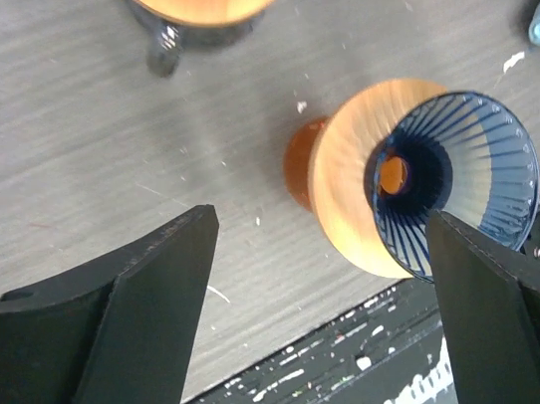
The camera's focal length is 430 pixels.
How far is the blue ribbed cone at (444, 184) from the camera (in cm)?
22.8
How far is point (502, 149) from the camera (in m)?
0.23
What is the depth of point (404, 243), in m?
0.23
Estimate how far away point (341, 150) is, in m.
0.24
